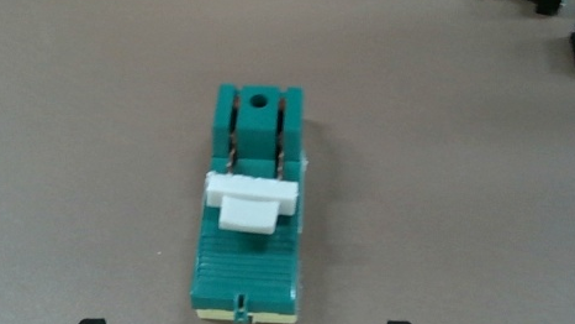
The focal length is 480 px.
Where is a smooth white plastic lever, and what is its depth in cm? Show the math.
Pixel: (248, 200)
Opposite edges: (204, 198), (295, 209)
Span in the image = √((295 - 204)² + (209 - 198)²) = 92 px
Physical span ≈ 3.8 cm
Depth = focal length × physical span / span in the image = 480 × 3.8 / 92 = 19.8 cm
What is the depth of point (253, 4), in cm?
33.9
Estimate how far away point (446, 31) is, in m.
0.32
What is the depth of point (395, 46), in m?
0.31
